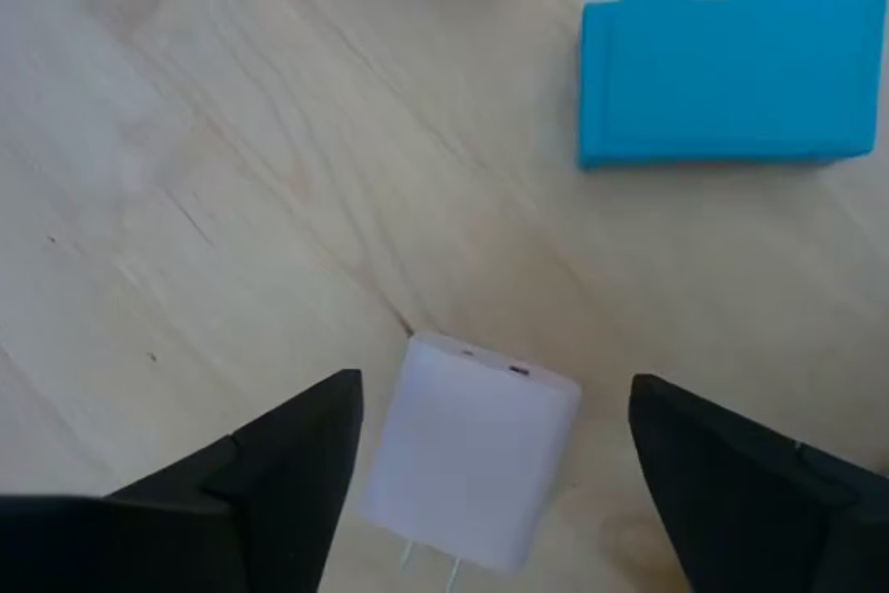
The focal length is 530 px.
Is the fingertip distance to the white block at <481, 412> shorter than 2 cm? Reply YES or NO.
YES.
